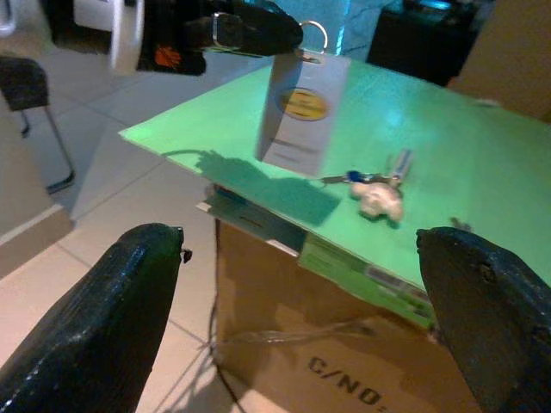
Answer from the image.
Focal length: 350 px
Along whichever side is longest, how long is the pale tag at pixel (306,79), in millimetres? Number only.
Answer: 82
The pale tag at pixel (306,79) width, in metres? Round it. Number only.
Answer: 0.05
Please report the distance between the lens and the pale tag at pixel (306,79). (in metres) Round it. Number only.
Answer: 0.24
